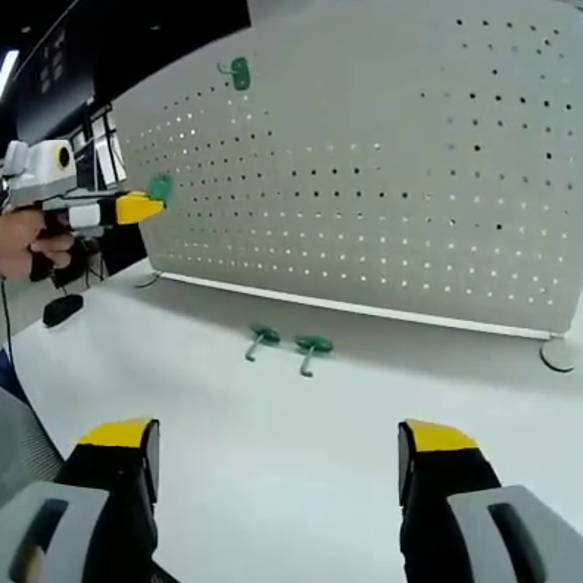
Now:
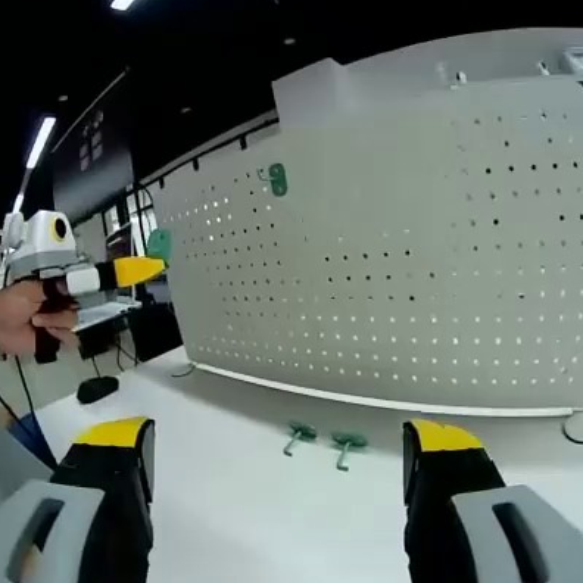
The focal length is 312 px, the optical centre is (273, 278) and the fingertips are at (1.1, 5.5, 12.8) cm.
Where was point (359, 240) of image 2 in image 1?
[329, 155]
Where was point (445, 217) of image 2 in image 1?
[421, 136]
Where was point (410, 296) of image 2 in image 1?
[381, 215]
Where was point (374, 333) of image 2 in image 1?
[343, 243]
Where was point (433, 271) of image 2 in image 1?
[406, 191]
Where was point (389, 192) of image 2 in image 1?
[361, 102]
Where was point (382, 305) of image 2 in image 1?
[351, 221]
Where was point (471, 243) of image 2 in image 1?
[449, 167]
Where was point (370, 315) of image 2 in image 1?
[339, 231]
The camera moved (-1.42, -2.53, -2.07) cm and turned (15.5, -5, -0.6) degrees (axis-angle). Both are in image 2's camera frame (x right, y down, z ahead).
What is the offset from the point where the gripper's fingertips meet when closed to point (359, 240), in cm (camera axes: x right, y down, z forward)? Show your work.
In image 1: (329, 155)
Lens distortion: too large to triangulate
Depth: about 35.4 cm
Right of the camera: about 10.1 cm
Down from the camera: about -4.4 cm
Offset = (right, down, depth) - fingertips = (10.1, -4.4, 35.4) - (1.1, 5.5, 12.8) = (9.0, -9.9, 22.6) cm
Would the fingertips close on that exact spot? no
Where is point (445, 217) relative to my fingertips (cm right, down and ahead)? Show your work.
In image 1: (421, 136)
Lens distortion: too large to triangulate
Depth: about 28.7 cm
Right of the camera: about 18.0 cm
Down from the camera: about -6.4 cm
Offset = (right, down, depth) - fingertips = (18.0, -6.4, 28.7) - (1.1, 5.5, 12.8) = (16.9, -11.9, 15.9) cm
Would the fingertips close on that exact spot? no
